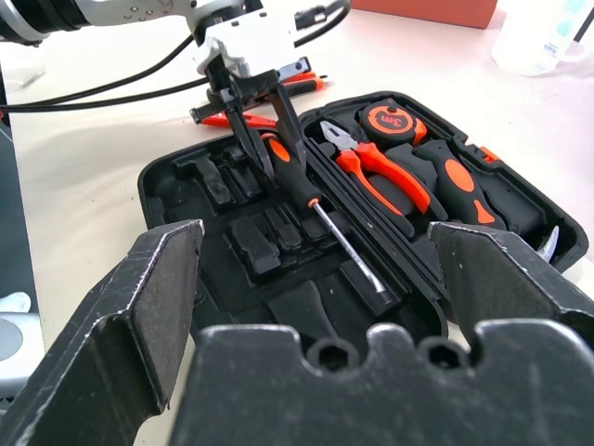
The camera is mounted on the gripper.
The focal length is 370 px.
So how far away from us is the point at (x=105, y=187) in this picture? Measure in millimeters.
333 millimeters
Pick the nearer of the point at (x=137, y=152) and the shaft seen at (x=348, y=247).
The shaft seen at (x=348, y=247)
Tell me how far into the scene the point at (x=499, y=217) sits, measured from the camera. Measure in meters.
0.287 meters
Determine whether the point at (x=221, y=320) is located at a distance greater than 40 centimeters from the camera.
No
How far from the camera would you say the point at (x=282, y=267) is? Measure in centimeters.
26.3 centimeters
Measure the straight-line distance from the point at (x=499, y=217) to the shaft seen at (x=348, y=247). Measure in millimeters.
125 millimeters
